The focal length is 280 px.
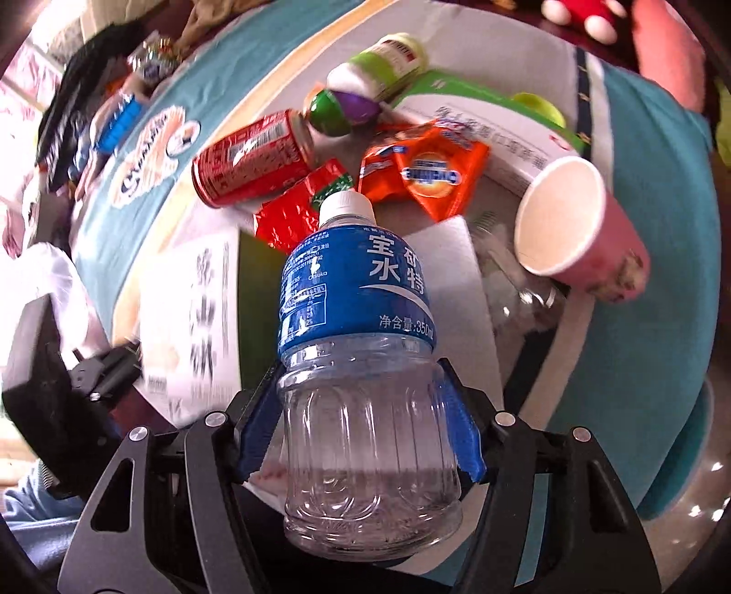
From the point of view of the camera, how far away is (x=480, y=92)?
169 mm

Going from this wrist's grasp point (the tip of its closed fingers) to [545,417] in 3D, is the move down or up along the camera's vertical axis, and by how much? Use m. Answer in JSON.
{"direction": "down", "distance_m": 0.050}

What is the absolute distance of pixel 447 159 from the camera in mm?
161

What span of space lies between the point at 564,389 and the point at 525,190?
0.147m

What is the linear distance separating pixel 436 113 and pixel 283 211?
135mm

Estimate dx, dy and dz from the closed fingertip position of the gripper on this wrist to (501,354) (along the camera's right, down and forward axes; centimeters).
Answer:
(9.2, 0.3, 3.9)

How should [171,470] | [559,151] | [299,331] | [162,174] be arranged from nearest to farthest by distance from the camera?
1. [171,470]
2. [299,331]
3. [559,151]
4. [162,174]

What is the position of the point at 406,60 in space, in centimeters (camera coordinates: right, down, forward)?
(3.8, -19.6, 17.3)

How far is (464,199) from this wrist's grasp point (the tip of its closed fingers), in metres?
0.119

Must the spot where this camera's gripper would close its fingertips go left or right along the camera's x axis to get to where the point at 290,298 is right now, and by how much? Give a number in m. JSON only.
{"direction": "left", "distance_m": 0.030}

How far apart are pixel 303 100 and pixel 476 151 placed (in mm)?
190

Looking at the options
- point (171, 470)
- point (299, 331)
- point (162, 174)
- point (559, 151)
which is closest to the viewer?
point (171, 470)

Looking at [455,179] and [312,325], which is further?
[455,179]

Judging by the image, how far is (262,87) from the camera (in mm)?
256

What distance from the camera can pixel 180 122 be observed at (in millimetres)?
273

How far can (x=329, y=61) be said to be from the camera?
246 millimetres

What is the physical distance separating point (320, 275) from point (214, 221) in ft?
0.578

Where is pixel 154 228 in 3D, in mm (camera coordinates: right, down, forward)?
(-229, -74, 242)

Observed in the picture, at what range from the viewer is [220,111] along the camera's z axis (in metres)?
0.261

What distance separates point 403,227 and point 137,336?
278mm

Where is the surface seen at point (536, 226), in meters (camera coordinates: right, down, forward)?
(0.108, -0.042, 0.146)

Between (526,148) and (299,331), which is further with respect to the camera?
(526,148)

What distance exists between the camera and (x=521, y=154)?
156mm

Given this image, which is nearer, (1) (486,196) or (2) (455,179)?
(2) (455,179)

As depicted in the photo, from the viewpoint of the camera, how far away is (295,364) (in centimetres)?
10.0

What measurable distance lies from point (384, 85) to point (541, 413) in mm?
271

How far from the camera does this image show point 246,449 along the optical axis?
7.2 centimetres
